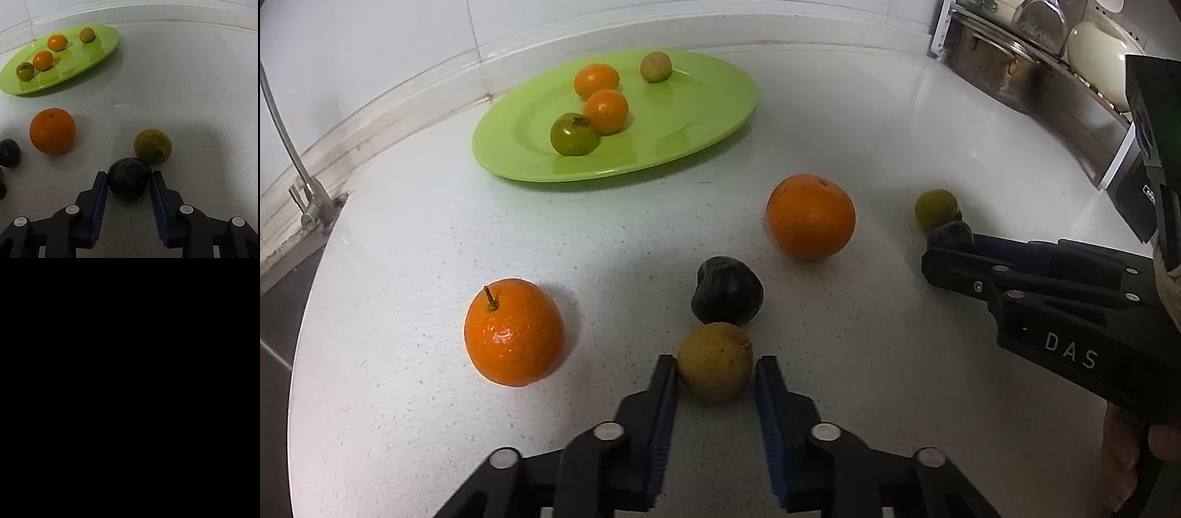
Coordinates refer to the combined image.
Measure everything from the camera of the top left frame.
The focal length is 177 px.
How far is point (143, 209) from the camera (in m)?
0.115
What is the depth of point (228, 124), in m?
0.153
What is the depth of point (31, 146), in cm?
16.0
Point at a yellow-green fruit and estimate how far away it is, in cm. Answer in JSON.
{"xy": [153, 145], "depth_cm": 12.0}
